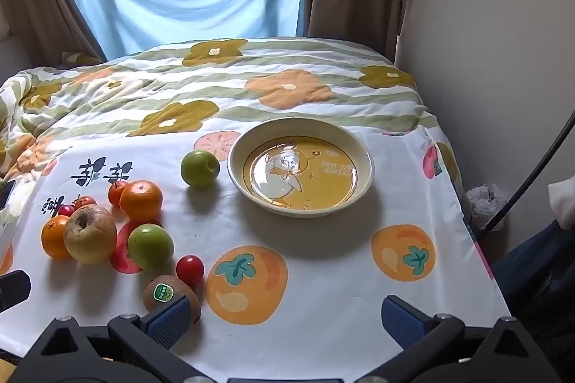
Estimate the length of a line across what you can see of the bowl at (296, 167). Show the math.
Actual span ≈ 19.7 cm
Opposite edges: (227, 159), (373, 175)
Apparent span = sqrt((373 - 227)^2 + (175 - 159)^2) = 147 px
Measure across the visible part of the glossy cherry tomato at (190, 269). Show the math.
Actual span ≈ 3.3 cm
Opposite edges: (178, 260), (202, 278)
Apparent span = sqrt((202 - 178)^2 + (278 - 260)^2) = 30 px
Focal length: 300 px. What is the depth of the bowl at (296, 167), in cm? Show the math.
Distance from the camera = focal length * actual span / apparent span = 300 * 19.7 / 147 = 40.2 cm
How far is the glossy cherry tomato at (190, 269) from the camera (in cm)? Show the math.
Distance from the camera = focal length * actual span / apparent span = 300 * 3.3 / 30 = 33.0 cm
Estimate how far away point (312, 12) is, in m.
1.220
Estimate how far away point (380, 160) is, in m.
0.451
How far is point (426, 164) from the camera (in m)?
0.432
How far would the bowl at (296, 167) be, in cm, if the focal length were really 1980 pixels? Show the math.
Distance from the camera = focal length * actual span / apparent span = 1980 * 19.7 / 147 = 265.3 cm
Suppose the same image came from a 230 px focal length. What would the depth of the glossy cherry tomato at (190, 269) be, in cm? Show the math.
Distance from the camera = focal length * actual span / apparent span = 230 * 3.3 / 30 = 25.3 cm
